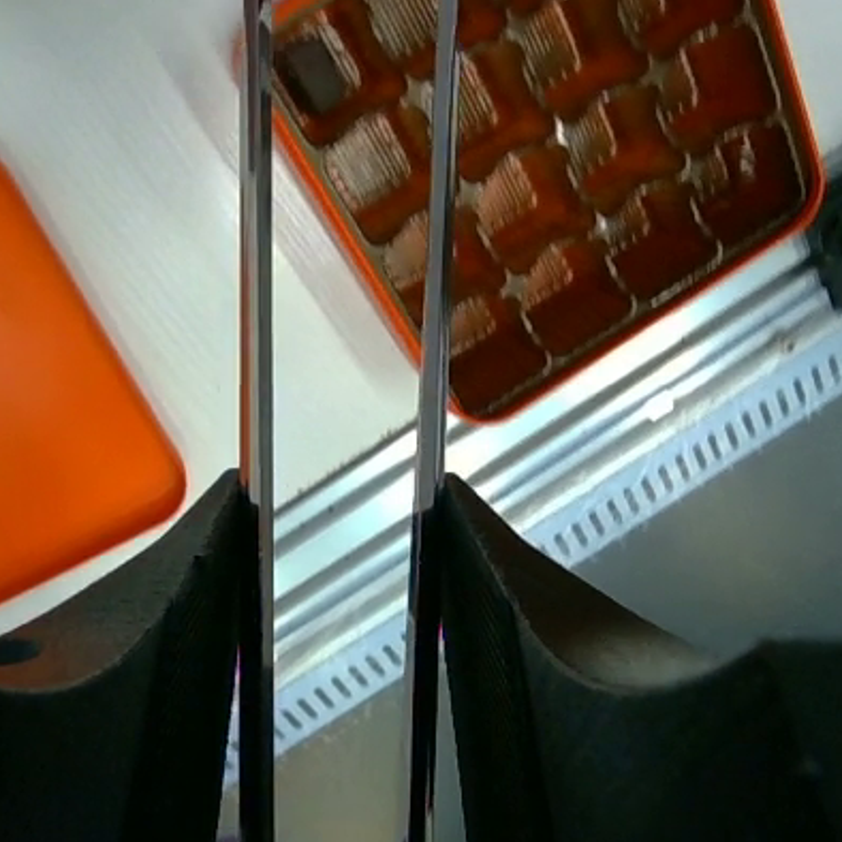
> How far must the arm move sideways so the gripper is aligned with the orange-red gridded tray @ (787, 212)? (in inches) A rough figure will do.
right: 7 inches
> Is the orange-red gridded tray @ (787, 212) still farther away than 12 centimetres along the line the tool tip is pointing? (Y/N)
Y
